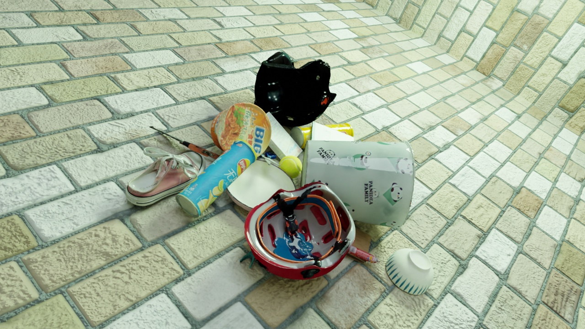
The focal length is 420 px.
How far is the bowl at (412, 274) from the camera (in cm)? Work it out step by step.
Edge pixels: (386, 271), (433, 271)
Actual span across the view ≈ 11.6 cm
Apparent span = 433 - 386 = 47 px
Distance from the camera = focal length · actual span / apparent span = 420 · 11.6 / 47 = 103.7 cm
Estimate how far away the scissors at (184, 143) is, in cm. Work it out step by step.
Edge pixels: (149, 126), (218, 156)
Actual span across the view ≈ 19.7 cm
Apparent span = √((218 - 149)² + (156 - 126)²) = 75 px
Distance from the camera = focal length · actual span / apparent span = 420 · 19.7 / 75 = 110.3 cm
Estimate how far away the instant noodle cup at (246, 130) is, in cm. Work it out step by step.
Edge pixels: (210, 129), (271, 129)
Actual span across the view ≈ 16.2 cm
Apparent span = 271 - 210 = 61 px
Distance from the camera = focal length · actual span / apparent span = 420 · 16.2 / 61 = 111.5 cm
